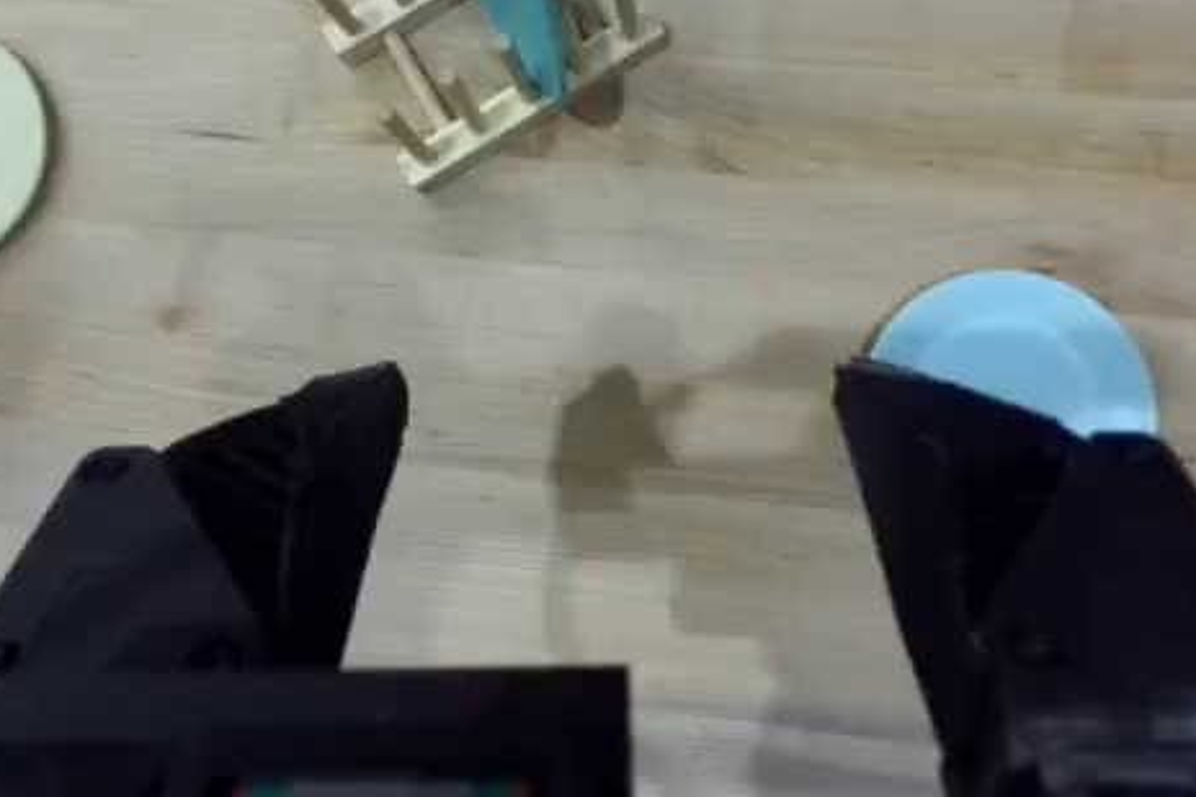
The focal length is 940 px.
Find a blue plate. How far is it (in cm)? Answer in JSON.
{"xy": [1003, 346], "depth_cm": 38.2}
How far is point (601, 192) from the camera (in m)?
0.408
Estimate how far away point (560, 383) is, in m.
0.400
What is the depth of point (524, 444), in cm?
39.9
